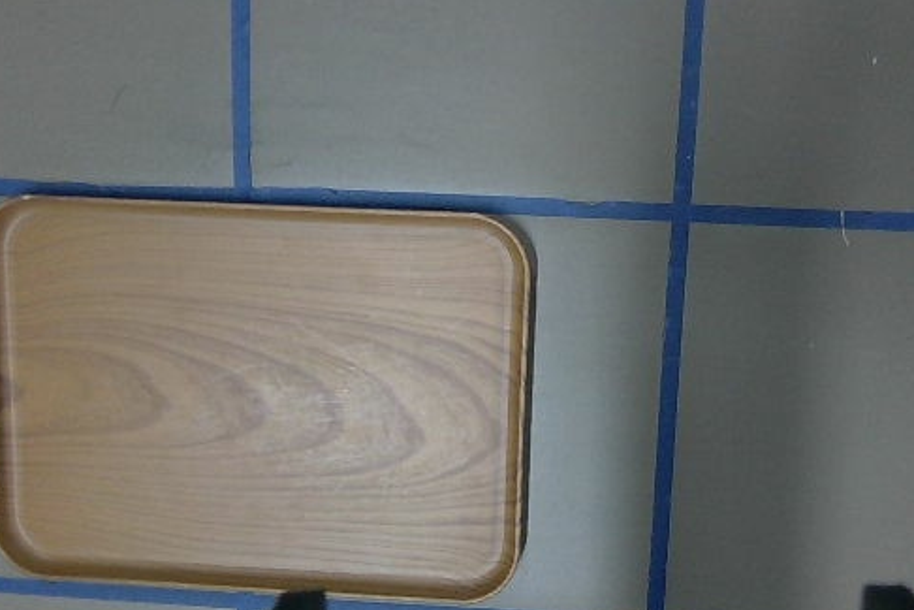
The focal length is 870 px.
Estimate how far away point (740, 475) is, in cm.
49.5
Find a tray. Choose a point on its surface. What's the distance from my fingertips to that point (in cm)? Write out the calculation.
Where the fingertips would meet: at (587, 607), depth ~ 16.0 cm
Tray: at (254, 396), depth ~ 50.1 cm
Forward = object depth - fingertip depth = 50.1 - 16.0 = 34.1 cm
Right of the fingertips ~ -16.7 cm
Down from the fingertips ~ 0.3 cm
Straight-line distance = sqrt(forward**2 + right**2 + down**2) = sqrt(34.1**2 + (-16.7)**2 + 0.3**2) = 38.0 cm
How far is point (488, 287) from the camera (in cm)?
48.6
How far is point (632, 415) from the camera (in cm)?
49.4
